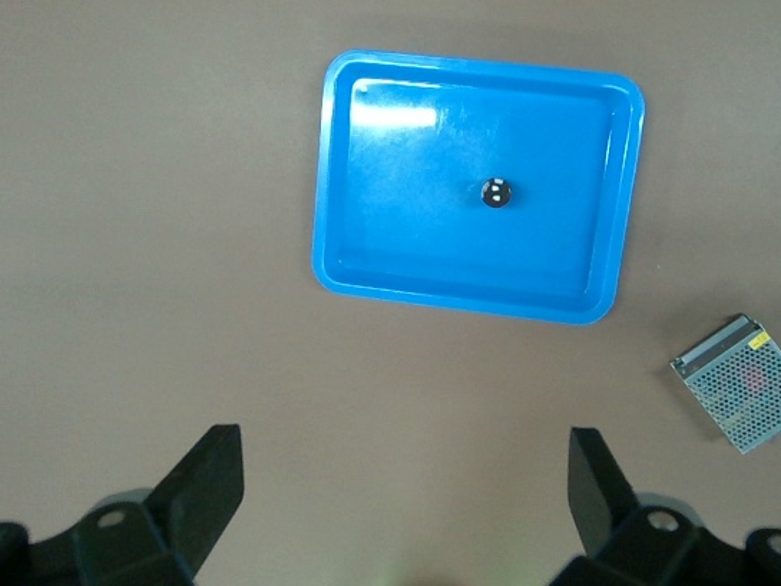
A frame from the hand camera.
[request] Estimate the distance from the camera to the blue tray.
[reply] 61.0 centimeters.
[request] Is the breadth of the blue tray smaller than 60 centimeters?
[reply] Yes.
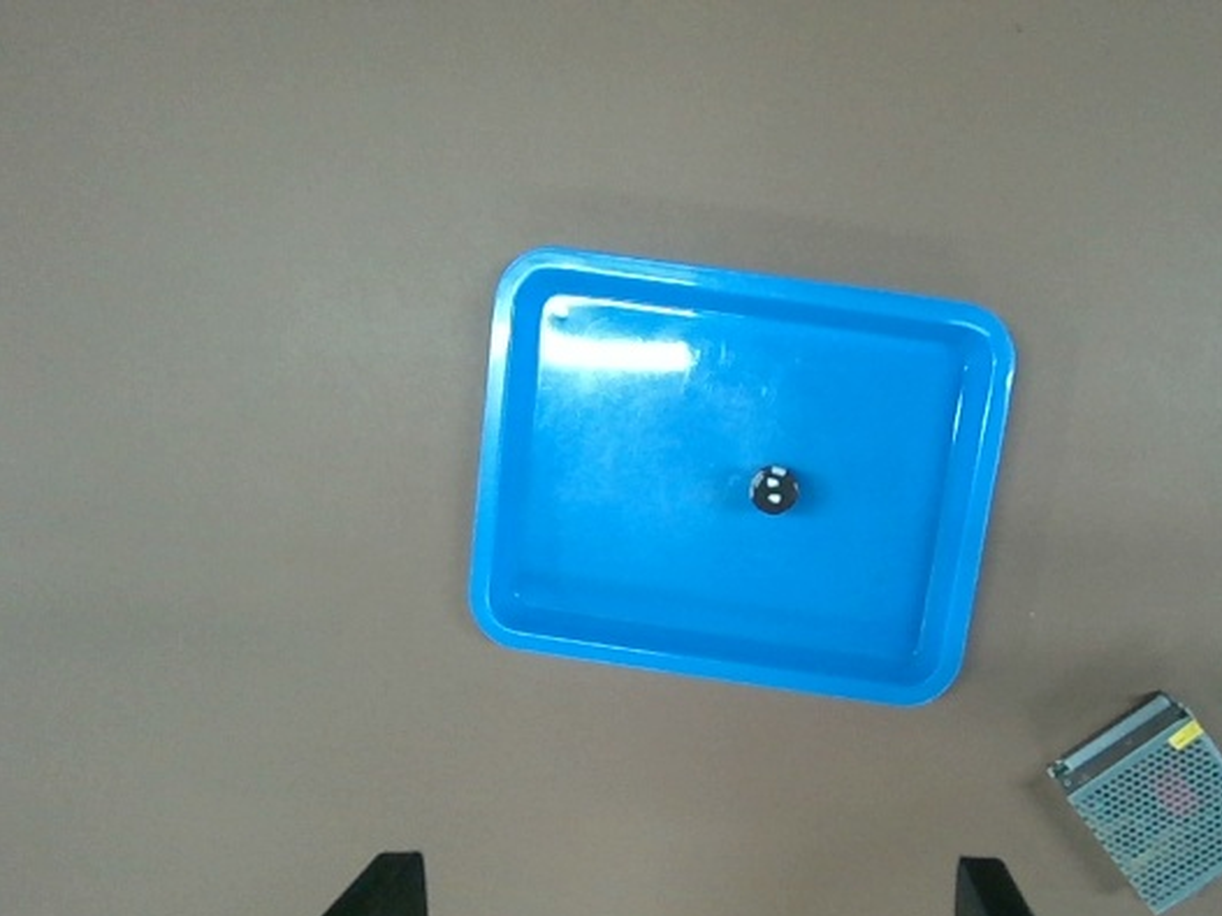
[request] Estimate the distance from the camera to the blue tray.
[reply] 61.9 centimeters.
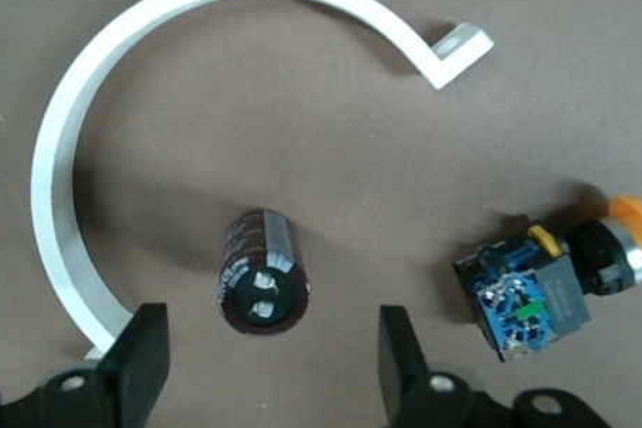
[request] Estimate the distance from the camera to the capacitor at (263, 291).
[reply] 17.2 centimeters.
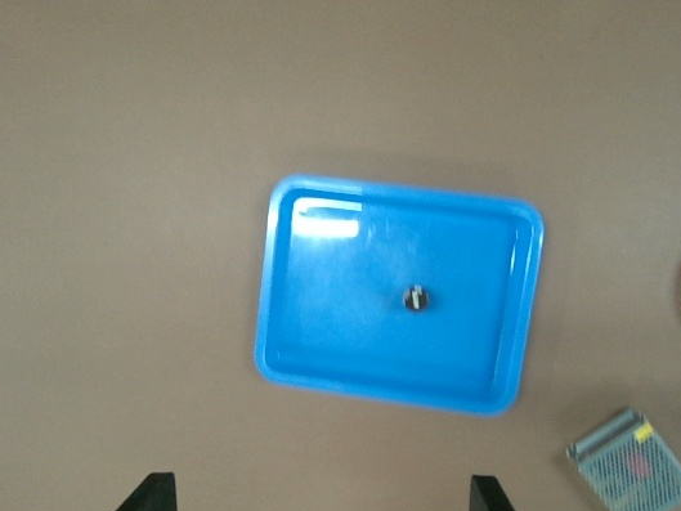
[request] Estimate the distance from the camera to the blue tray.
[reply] 63.9 centimeters.
